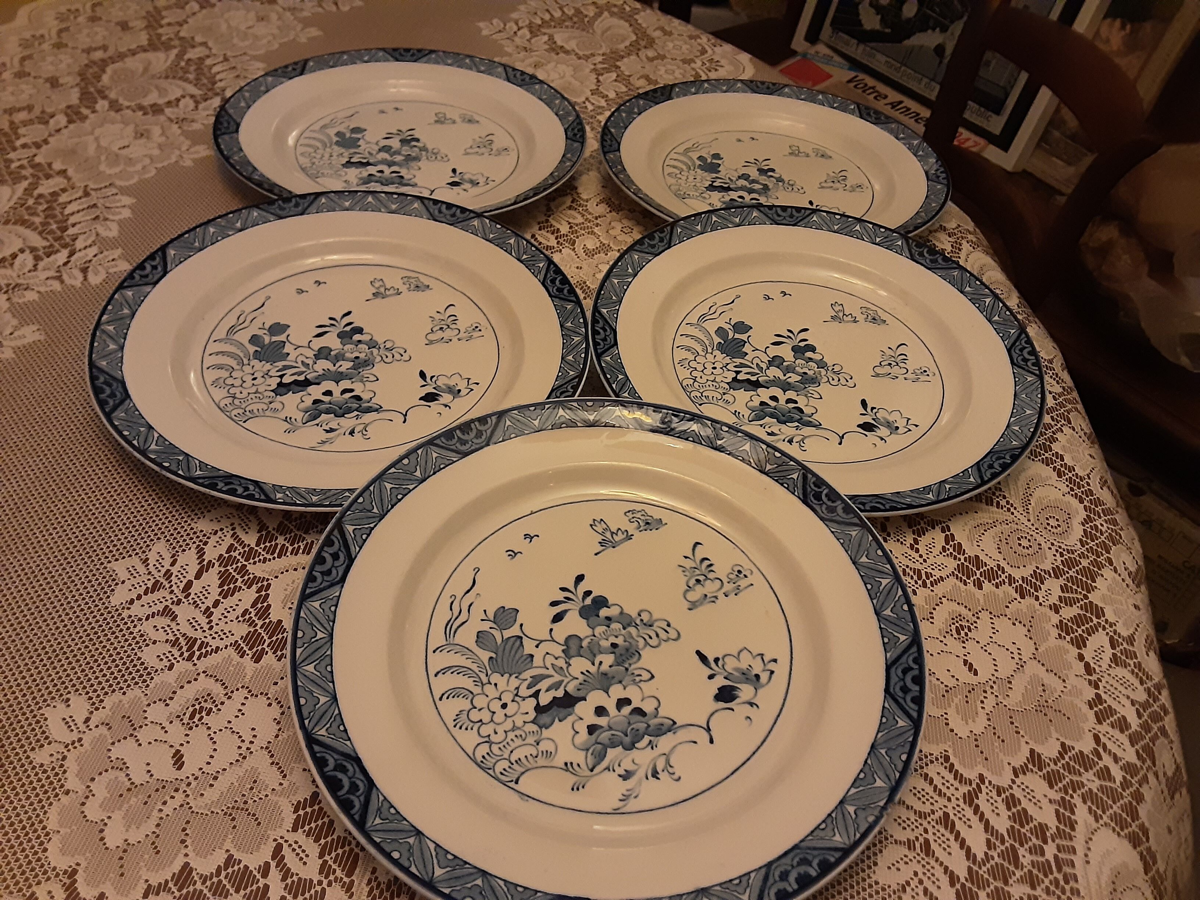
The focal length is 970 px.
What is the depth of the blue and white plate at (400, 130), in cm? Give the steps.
Opposite edges: (218, 112), (585, 141)
Actual span ~ 25.9 cm
Span in the image = sqrt((585 - 218)**2 + (141 - 112)**2) = 368 px
Distance from the camera = focal length * actual span / span in the image = 970 * 25.9 / 368 = 68.3 cm
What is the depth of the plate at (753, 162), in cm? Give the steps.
Opposite edges: (600, 146), (943, 164)
Actual span ~ 25.1 cm
Span in the image = sqrt((943 - 600)**2 + (164 - 146)**2) = 343 px
Distance from the camera = focal length * actual span / span in the image = 970 * 25.1 / 343 = 71.0 cm
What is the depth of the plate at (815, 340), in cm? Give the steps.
Opposite edges: (621, 254), (1032, 445)
Actual span ~ 25.7 cm
Span in the image = sqrt((1032 - 621)**2 + (445 - 254)**2) = 453 px
Distance from the camera = focal length * actual span / span in the image = 970 * 25.7 / 453 = 55.0 cm
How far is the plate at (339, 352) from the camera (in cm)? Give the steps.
Opposite edges: (121, 443), (538, 245)
Actual span ~ 24.6 cm
Span in the image = sqrt((538 - 121)**2 + (443 - 245)**2) = 462 px
Distance from the camera = focal length * actual span / span in the image = 970 * 24.6 / 462 = 51.6 cm
